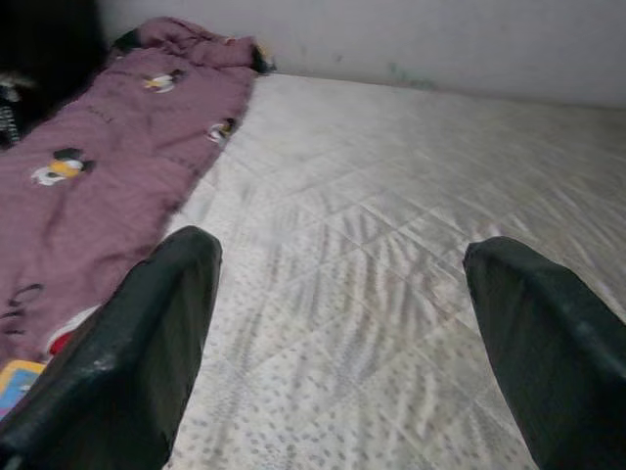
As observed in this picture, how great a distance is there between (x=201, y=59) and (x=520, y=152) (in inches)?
35.24

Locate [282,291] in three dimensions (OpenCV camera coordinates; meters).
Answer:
(-0.045, 0.083, 0.556)

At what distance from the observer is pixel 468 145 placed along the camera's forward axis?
0.971 m

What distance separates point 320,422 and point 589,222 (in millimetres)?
663

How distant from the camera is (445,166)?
87.8 centimetres

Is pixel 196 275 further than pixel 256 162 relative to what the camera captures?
No

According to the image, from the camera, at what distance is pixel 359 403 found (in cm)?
43.9

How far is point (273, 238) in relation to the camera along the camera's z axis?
2.109 ft

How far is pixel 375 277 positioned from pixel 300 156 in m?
0.372

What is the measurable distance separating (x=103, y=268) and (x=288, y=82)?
85.8 cm

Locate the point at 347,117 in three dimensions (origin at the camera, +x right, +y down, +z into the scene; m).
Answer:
(0.086, -0.296, 1.034)

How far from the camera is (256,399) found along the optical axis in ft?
1.421

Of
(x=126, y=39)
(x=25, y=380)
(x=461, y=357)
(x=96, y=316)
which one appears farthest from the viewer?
(x=126, y=39)

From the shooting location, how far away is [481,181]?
0.844 meters

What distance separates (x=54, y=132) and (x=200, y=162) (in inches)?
12.54

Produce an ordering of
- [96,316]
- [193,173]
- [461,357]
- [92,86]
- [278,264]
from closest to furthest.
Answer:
[96,316], [461,357], [278,264], [193,173], [92,86]

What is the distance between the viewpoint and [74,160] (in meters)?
0.746

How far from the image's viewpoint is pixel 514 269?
0.082 meters

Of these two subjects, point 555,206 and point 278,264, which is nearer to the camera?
point 278,264

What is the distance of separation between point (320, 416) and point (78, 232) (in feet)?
1.425

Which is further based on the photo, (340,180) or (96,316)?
(340,180)

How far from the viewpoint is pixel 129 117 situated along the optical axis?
0.875 meters

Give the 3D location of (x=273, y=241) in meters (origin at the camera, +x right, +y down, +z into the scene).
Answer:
(-0.066, 0.015, 0.636)
